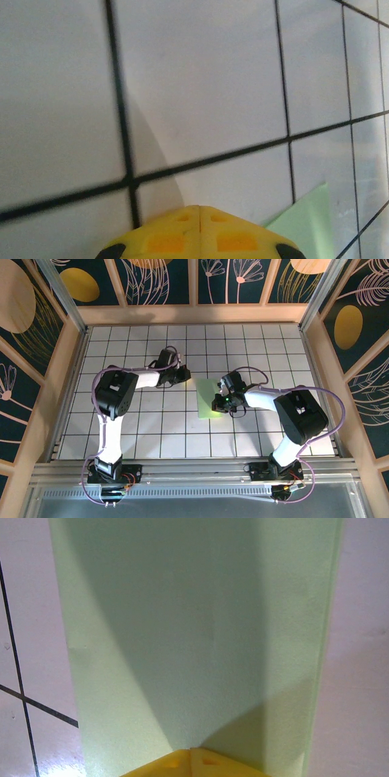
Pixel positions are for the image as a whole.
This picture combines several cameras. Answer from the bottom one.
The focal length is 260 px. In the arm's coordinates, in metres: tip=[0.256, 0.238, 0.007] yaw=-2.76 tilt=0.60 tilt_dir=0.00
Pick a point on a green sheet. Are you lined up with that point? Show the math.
Green sheet: pixel (192, 631)
Where the gripper would land if lowered vertically: (193, 760)
Error right in the image ≈ 0.002 m
Error up in the image ≈ 0.047 m
Image right, in the arm's axes = (cos(yaw), sin(yaw)) = (cos(-2.76), sin(-2.76)) = (-0.928, -0.372)
Image up, in the arm's axes = (-sin(yaw), cos(yaw)) = (0.372, -0.928)
Move = error right × image right + error up × image up = 0.002 × (-0.928, -0.372) + 0.047 × (0.372, -0.928) = (0.016, -0.044) m
New position = tip + move = (0.256, 0.238) + (0.016, -0.044) = (0.272, 0.194) m
Length of the move = √(0.016² + (-0.044)²) = 0.047 m
Lined up (within 0.02 m)? 0.047 ≥ 0.02, so no
